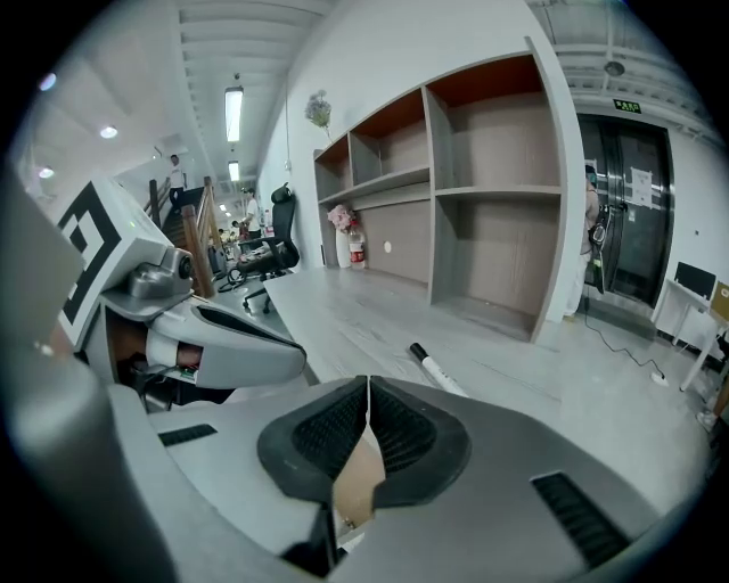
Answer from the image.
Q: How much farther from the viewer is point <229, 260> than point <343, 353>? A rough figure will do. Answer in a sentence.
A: Point <229, 260> is farther by 290 cm.
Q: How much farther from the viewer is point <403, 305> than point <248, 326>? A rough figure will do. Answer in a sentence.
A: Point <403, 305> is farther by 31 cm.
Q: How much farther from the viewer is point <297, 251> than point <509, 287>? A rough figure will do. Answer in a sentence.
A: Point <297, 251> is farther by 138 cm.
